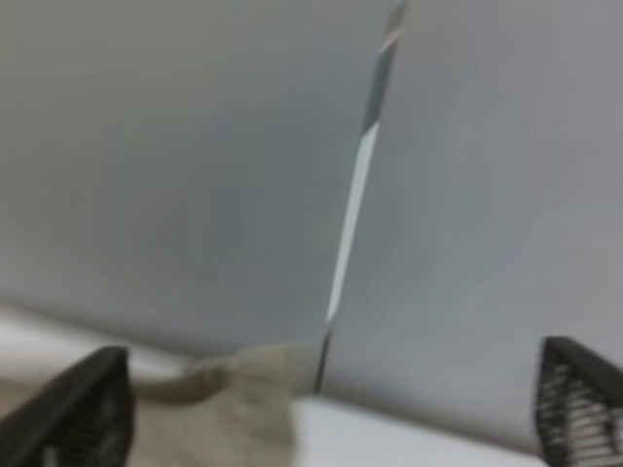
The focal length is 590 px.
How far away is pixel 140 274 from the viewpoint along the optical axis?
0.339 m

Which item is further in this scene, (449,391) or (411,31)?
(449,391)

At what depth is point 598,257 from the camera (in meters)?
0.281

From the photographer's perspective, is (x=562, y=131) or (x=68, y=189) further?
(x=68, y=189)

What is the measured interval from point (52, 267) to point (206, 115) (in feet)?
0.475

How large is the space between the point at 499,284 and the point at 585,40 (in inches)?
4.83

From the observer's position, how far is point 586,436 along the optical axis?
0.341 feet

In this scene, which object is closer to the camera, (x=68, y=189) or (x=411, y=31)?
(x=411, y=31)

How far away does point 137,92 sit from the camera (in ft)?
0.906

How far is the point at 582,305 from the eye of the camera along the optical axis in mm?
299

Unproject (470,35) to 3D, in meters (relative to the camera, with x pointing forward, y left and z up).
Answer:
(0.238, -0.062, 0.079)

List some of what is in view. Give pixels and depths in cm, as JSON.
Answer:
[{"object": "jeans", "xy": [244, 399], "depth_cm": 37.3}]

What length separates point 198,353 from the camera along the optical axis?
0.367 metres

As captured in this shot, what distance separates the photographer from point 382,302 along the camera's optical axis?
32.1 centimetres

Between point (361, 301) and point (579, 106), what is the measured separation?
5.68 inches

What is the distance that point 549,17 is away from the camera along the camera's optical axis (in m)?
0.228

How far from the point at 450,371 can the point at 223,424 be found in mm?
136

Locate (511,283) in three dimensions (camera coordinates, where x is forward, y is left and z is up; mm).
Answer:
(299, -99, -25)
